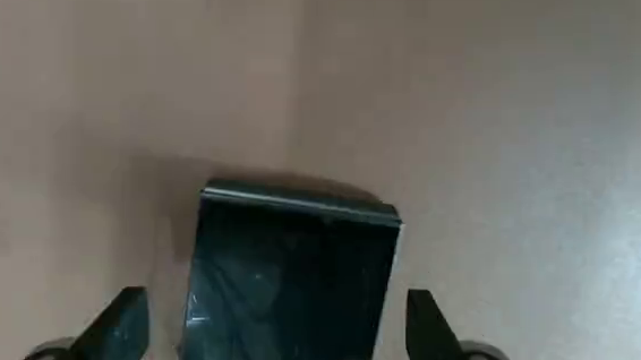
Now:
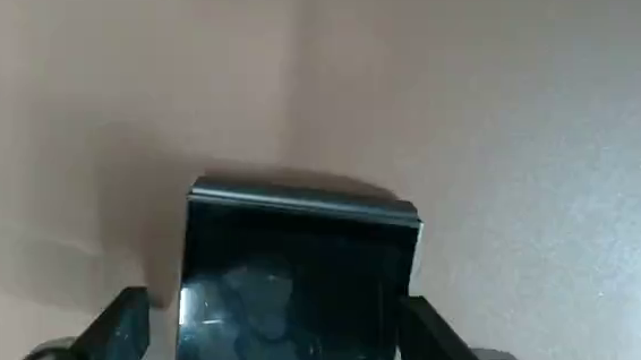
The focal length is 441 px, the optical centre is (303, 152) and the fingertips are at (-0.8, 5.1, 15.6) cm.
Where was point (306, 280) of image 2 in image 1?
[299, 272]
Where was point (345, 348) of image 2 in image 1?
[332, 333]
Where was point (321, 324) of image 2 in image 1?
[311, 312]
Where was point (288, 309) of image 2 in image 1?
[283, 298]
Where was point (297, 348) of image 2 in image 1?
[290, 332]
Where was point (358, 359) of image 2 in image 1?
[343, 343]
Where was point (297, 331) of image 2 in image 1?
[290, 317]
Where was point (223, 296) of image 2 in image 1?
[227, 285]
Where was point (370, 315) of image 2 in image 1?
[358, 303]
